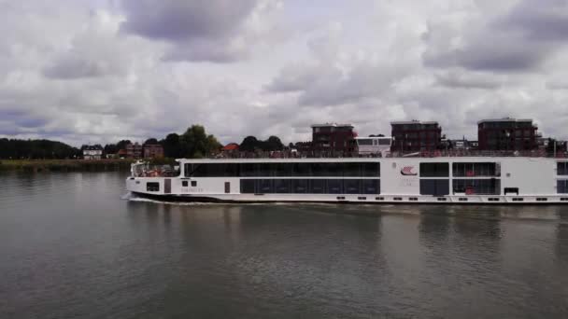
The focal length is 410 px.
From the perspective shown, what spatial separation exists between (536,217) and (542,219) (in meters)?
0.78

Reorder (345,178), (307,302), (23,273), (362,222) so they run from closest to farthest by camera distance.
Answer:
(307,302)
(23,273)
(362,222)
(345,178)

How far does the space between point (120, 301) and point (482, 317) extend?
14474mm

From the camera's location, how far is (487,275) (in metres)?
19.8

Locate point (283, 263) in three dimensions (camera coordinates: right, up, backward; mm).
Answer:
(-25, -5543, -21625)

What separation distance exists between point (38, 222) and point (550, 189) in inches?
1856

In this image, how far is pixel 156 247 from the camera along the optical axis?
24797 mm

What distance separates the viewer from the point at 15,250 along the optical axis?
24.2 metres

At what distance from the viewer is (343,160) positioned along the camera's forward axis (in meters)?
42.4

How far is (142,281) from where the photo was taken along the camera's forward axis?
19.2 m

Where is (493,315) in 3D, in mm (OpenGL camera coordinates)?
(8100, -6044, -15695)

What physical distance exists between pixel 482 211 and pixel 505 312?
2341 centimetres

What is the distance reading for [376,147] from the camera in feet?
157

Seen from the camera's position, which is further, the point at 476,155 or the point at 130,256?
the point at 476,155

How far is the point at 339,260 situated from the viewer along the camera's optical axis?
22172 mm

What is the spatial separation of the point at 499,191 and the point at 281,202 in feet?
72.3

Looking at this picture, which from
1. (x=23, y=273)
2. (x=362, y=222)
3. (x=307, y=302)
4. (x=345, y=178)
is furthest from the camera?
(x=345, y=178)

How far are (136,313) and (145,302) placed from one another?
96cm

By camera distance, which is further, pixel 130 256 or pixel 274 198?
pixel 274 198

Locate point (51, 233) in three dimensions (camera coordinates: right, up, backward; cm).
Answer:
(-1624, -519, -2842)

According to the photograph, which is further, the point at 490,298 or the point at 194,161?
the point at 194,161

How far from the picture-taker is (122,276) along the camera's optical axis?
64.7ft

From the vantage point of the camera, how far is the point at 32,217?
3466 cm
